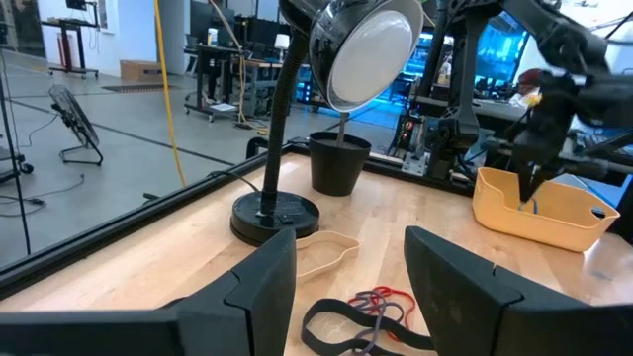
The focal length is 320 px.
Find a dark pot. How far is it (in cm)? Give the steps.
Pixel: (337, 162)
Edge pixels: (311, 161), (361, 168)
Apparent size = sqrt((361 - 311)**2 + (168 - 161)**2) = 50 px
Physical size ~ 9.2 cm
Distance = focal length * physical size / apparent size = 320 * 9.2 / 50 = 58.9 cm
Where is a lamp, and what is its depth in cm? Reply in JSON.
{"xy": [357, 35], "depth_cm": 28.1}
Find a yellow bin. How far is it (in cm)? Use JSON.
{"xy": [564, 225], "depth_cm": 52.4}
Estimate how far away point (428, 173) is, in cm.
73.8
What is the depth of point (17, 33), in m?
4.674
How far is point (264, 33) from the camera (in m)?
4.388
